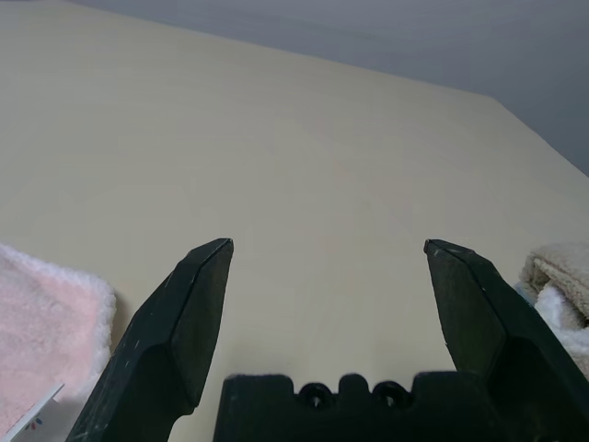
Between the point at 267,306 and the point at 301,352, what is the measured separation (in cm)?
3.4

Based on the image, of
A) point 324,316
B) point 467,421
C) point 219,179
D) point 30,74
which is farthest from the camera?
point 30,74

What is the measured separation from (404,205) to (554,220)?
17.1cm

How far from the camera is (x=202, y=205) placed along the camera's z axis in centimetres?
27.4

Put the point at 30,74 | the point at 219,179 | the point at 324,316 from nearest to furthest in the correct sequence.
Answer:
the point at 324,316, the point at 219,179, the point at 30,74

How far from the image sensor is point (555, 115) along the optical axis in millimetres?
872

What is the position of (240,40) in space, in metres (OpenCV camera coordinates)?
(-0.112, -0.439, 0.872)

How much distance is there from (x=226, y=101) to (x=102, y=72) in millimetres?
183

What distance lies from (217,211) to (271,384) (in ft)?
0.70

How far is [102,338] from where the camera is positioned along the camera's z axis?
16.1 cm

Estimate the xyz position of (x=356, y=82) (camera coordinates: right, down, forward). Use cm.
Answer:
(14.3, -28.7, 74.0)

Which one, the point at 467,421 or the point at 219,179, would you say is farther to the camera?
the point at 219,179

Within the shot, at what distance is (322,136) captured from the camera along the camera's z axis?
17.45 inches

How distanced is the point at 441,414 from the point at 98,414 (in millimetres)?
57

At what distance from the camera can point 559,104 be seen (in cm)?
85.6

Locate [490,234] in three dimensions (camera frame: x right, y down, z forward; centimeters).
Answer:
(18.0, 1.0, 31.8)

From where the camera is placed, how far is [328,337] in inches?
7.58

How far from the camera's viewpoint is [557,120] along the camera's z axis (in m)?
0.88

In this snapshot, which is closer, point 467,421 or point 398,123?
point 467,421

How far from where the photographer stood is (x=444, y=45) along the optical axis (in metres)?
0.82

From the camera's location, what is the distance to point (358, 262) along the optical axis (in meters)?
0.25

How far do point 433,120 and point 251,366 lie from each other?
56.0 cm

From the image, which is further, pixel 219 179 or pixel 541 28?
pixel 541 28
